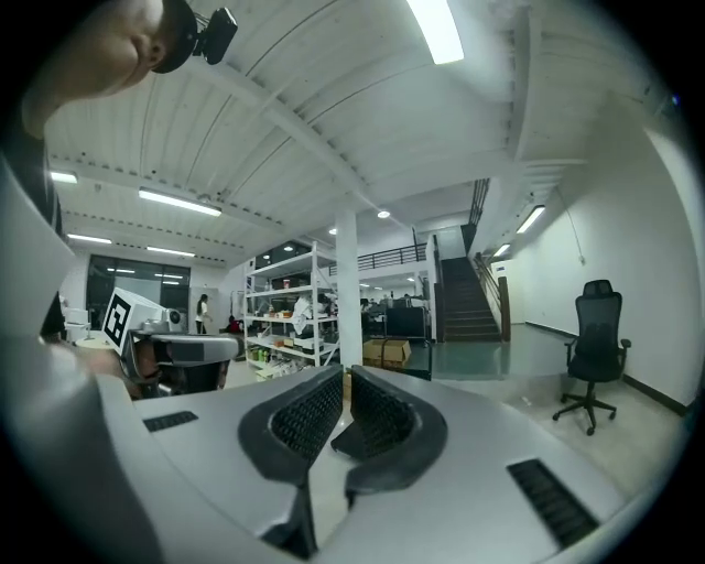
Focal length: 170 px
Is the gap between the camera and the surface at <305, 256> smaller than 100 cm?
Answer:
No
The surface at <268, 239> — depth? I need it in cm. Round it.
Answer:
Its depth is about 362 cm.
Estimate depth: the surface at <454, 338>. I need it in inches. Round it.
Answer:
Its depth is about 127 in.
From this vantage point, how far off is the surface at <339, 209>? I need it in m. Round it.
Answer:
It's 2.50 m away.
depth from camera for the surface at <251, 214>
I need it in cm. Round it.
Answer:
It's 268 cm away.
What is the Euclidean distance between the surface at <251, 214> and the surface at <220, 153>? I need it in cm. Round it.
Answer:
Roughly 140 cm.
